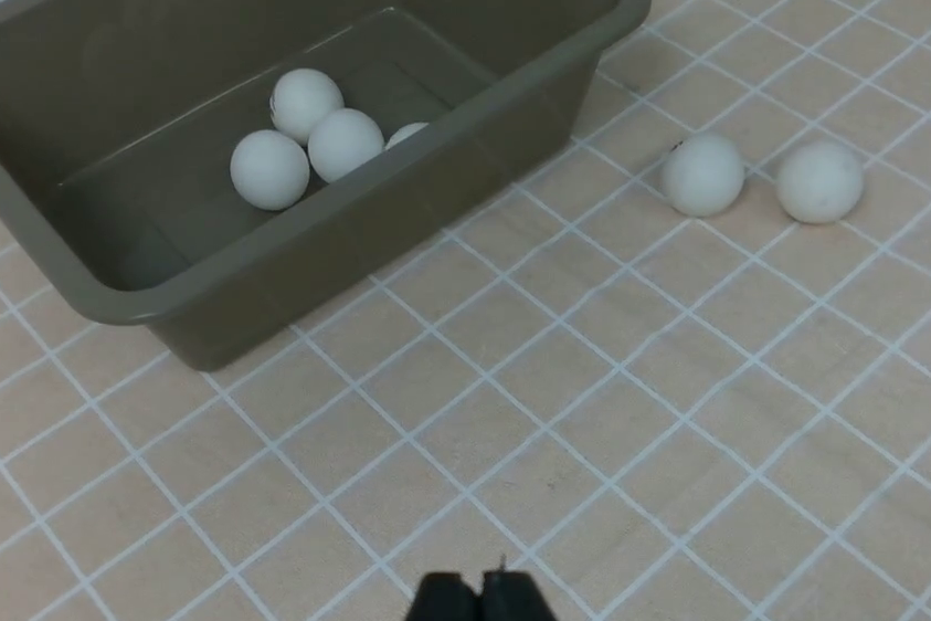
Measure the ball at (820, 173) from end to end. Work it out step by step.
Real span ≈ 3.9 cm
Endpoints: (820, 141), (820, 223)
Span in the image = 223 − 141 = 82 px
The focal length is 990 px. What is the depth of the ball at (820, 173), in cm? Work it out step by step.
Depth = focal length × real span / span in the image = 990 × 3.9 / 82 = 47.1 cm
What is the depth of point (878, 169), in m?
0.521
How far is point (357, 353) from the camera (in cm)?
47.5
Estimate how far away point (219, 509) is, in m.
0.432
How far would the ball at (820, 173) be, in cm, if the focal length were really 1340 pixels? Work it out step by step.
Depth = focal length × real span / span in the image = 1340 × 3.9 / 82 = 63.7 cm
